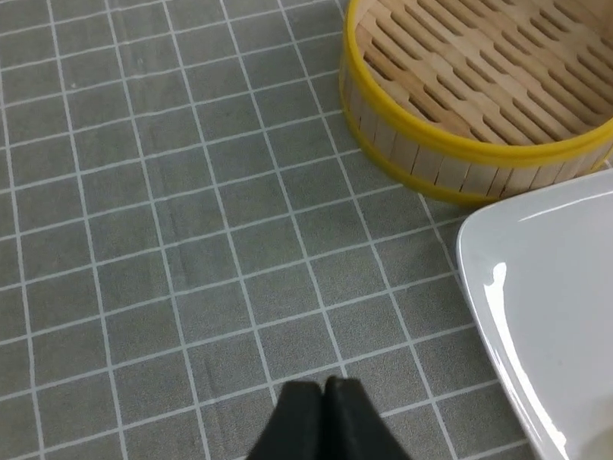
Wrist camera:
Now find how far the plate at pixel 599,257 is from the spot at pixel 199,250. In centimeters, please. ~28.0 cm
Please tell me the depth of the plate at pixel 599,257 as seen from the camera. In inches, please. ~18.8 in
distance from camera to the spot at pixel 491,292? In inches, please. ~18.1 in
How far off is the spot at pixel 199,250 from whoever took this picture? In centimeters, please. ~49.2 cm
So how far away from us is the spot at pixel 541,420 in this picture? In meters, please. ~0.419 m
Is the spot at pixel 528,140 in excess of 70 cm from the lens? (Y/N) N
